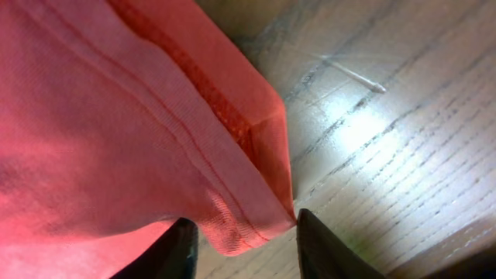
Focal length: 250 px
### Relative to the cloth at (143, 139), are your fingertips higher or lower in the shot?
lower

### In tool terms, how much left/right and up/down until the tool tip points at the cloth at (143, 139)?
left by 33 millimeters; up by 37 millimeters

